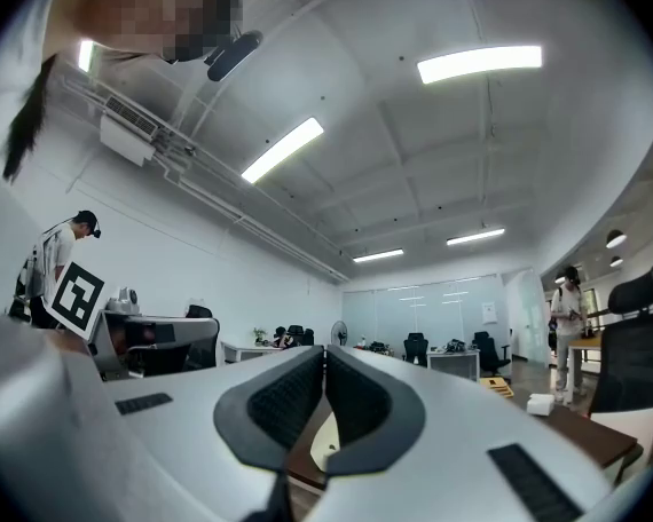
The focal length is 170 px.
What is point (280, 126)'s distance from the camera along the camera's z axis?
2.11 metres

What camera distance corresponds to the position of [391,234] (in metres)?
4.10

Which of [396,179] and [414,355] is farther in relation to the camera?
[414,355]

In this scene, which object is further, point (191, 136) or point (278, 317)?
point (278, 317)

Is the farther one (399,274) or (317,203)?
(399,274)

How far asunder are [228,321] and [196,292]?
2.394ft

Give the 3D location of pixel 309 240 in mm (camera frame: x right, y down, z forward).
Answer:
(-436, -528, 4509)

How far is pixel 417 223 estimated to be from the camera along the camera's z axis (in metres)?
3.73

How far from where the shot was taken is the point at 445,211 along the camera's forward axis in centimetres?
340.8

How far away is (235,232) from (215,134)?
1791 millimetres

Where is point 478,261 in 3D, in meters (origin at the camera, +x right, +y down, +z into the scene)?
(3.794, 0.015, 3.527)

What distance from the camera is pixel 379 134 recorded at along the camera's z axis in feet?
7.28

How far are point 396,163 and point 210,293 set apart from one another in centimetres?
383.1

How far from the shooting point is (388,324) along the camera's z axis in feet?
14.16

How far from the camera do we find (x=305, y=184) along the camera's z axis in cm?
329.5

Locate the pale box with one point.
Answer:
(324, 447)

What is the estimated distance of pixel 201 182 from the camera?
2.23m

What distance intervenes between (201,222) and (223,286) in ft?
3.94
